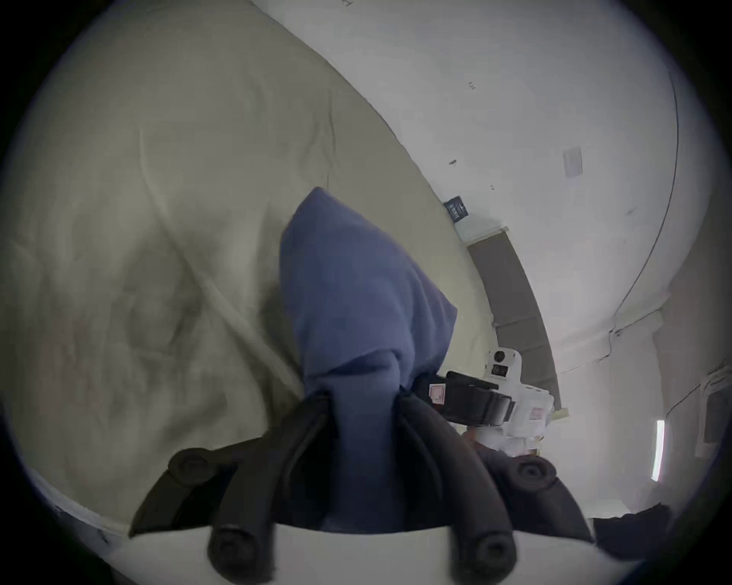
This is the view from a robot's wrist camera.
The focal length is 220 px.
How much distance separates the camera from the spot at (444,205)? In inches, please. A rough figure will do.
47 in.

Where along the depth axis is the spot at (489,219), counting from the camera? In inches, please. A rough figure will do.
49 in.

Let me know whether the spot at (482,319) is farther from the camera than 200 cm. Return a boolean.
False

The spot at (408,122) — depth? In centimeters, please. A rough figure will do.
80 cm.

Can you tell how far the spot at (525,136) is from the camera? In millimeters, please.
730 mm.

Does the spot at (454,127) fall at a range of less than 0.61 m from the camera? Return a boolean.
False

